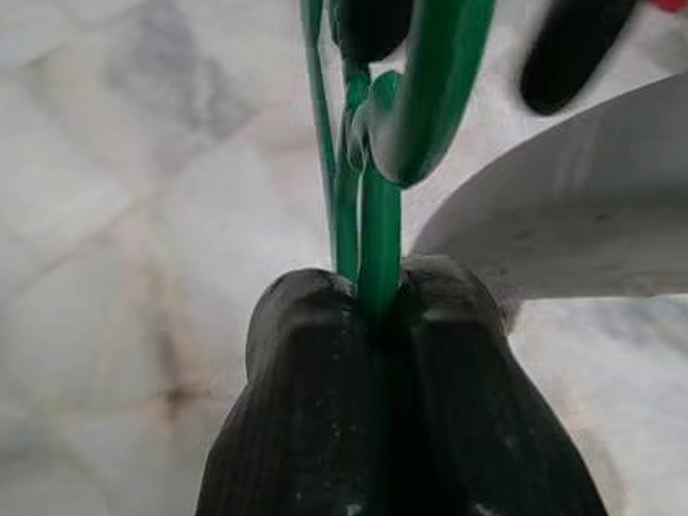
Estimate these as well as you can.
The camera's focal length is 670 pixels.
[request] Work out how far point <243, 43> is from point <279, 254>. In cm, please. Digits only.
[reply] 32.6
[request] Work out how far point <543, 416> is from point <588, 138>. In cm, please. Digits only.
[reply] 26.8
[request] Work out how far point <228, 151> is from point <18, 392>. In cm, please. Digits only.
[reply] 39.3
